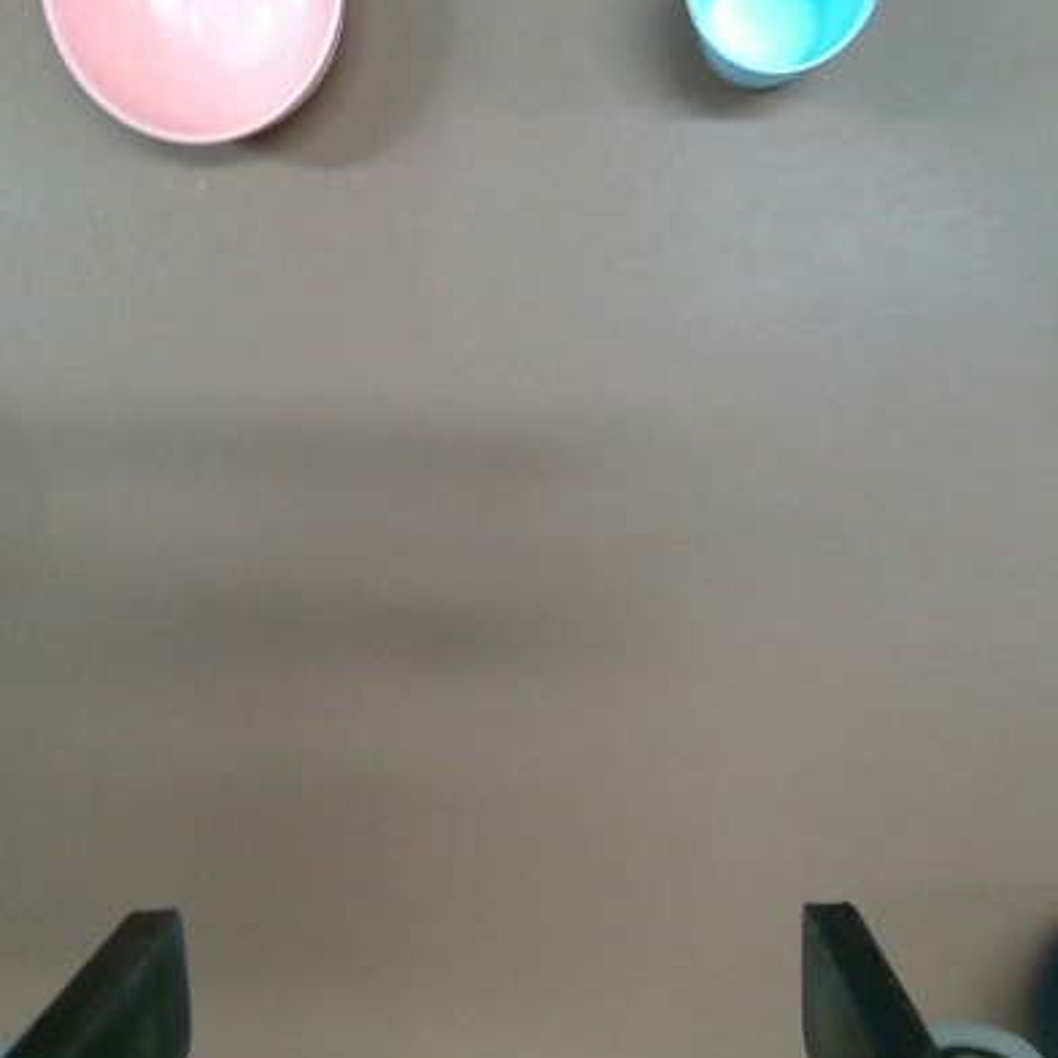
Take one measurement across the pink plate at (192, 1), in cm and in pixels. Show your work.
True size ≈ 13.1 cm
Edge pixels: (47, 14), (341, 14)
Apparent size = 341 - 47 = 294 px
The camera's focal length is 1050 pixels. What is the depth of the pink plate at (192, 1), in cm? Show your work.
Depth = focal length * true size / apparent size = 1050 * 13.1 / 294 = 46.8 cm
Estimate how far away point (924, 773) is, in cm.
55.7
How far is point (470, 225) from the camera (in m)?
0.517
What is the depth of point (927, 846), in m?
0.565
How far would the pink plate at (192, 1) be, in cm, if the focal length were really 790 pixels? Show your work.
Depth = focal length * true size / apparent size = 790 * 13.1 / 294 = 35.2 cm
